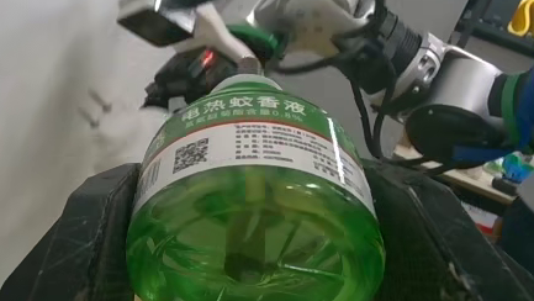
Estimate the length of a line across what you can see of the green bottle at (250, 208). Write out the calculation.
Physical size ≈ 3.7 cm
Endpoints: (135, 208), (373, 208)
Size in the image = 373 - 135 = 238 px
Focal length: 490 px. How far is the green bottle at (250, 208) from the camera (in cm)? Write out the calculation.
Depth = focal length · physical size / size in the image = 490 · 3.7 / 238 = 7.6 cm
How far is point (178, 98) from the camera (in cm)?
31.7
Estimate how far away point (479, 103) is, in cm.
33.4
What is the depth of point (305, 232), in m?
0.075
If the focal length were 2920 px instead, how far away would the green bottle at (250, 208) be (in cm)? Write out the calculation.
Depth = focal length · physical size / size in the image = 2920 · 3.7 / 238 = 45.4 cm
